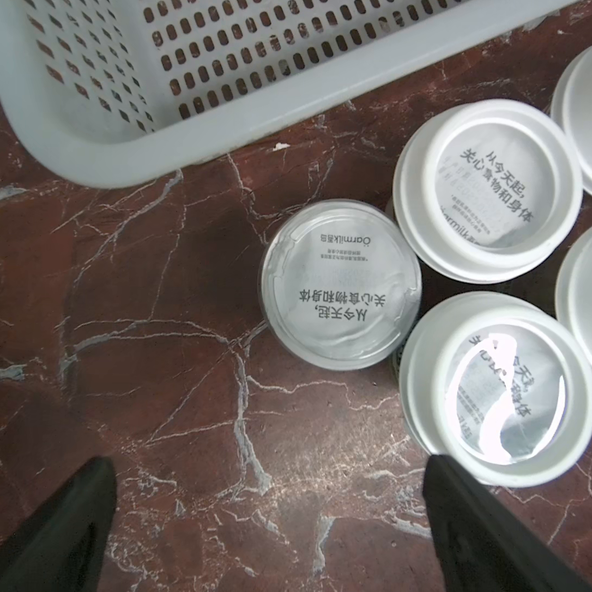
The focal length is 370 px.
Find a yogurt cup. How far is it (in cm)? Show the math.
Position in the image: (340, 282)
Edges: (285, 346), (395, 225)
Size in pixels = √((395 − 285)² + (346 − 225)²) = 164 px
True size ≈ 7.0 cm
Distance from the camera = focal length × true size / size in pixels = 370 × 7.0 / 164 = 15.8 cm
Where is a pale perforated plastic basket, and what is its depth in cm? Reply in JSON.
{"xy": [165, 50], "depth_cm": 22.9}
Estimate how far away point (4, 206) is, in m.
0.230
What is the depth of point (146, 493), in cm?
21.5
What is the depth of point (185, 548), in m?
0.212
